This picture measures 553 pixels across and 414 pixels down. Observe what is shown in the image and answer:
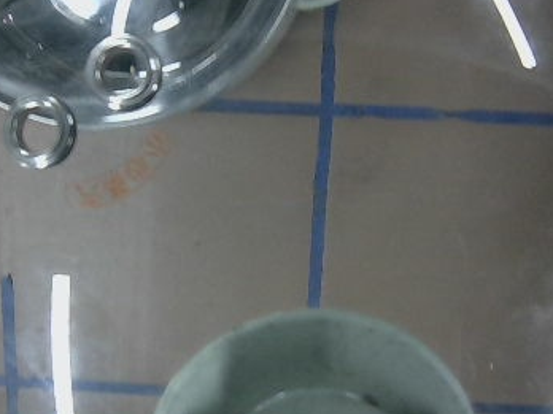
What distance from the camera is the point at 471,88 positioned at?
21.44 inches

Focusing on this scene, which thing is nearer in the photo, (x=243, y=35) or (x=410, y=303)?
(x=243, y=35)

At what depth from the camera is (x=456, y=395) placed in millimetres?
157

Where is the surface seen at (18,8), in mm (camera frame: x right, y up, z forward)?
(-60, 46, 169)

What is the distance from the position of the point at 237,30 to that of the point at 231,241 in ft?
0.646

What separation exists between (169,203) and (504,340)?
0.934 ft

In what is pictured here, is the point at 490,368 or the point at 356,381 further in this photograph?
the point at 490,368

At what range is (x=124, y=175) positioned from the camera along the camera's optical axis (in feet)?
1.765

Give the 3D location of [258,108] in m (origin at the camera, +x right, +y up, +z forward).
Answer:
(-0.014, 0.074, 0.552)

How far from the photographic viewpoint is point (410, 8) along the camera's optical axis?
0.533 meters

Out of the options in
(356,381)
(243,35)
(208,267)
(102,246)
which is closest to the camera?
(356,381)

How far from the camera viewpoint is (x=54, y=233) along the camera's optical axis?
52.5 cm

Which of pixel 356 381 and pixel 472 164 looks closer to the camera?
pixel 356 381

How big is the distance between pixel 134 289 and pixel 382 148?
214mm

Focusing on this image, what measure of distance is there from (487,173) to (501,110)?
0.048 meters

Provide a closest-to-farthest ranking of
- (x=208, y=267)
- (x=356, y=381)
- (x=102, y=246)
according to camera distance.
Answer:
(x=356, y=381) → (x=102, y=246) → (x=208, y=267)

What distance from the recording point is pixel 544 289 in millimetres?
578

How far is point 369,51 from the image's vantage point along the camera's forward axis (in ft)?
1.773

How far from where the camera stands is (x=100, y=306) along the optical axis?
542 mm

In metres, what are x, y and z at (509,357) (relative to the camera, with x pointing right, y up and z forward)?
(0.185, -0.120, 0.591)

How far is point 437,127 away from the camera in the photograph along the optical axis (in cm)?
55.2

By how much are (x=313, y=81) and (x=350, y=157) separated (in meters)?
0.063

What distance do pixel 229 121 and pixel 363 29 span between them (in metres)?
0.118
